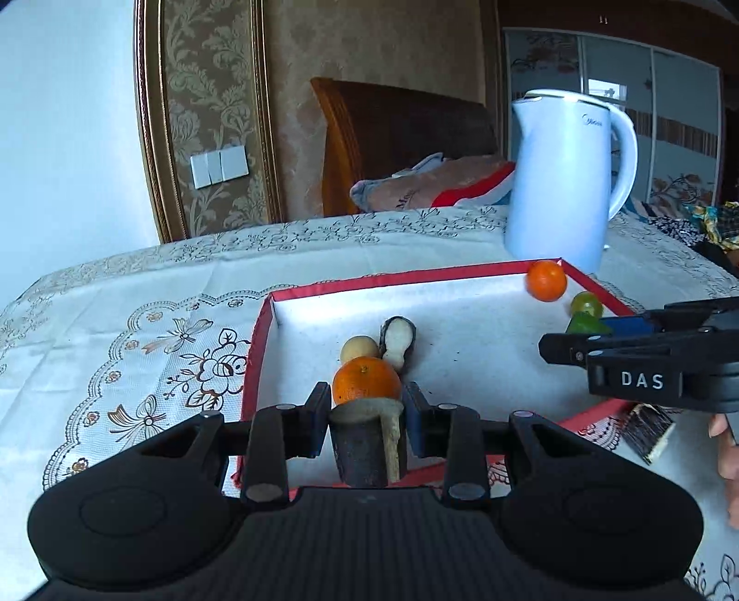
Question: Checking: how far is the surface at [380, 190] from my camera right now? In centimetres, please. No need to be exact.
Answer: I'd say 111 centimetres.

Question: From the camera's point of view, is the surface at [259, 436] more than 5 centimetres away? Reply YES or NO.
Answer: YES

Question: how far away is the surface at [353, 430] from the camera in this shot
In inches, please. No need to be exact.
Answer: Roughly 5 inches.

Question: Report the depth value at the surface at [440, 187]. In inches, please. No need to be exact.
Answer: Maybe 46 inches.

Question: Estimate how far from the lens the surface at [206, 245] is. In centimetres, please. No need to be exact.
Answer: Close to 54 centimetres.

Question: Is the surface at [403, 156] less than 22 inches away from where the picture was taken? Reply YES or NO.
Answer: NO

